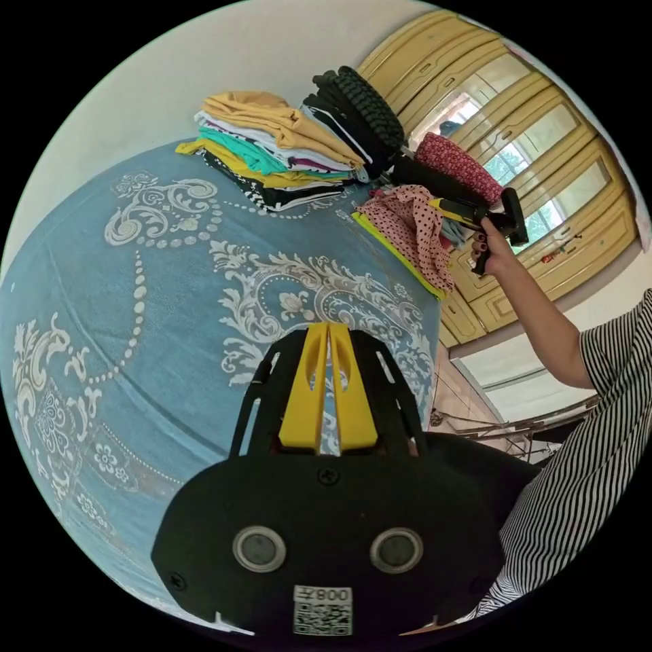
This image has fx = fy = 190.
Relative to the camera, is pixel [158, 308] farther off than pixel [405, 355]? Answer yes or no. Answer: no
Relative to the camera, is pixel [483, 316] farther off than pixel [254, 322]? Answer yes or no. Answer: yes
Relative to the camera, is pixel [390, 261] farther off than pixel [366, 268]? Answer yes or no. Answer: yes
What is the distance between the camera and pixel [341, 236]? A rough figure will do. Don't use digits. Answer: eighteen inches
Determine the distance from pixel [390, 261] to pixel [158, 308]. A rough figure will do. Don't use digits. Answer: twenty-two inches
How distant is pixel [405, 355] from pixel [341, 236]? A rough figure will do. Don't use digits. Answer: thirteen inches
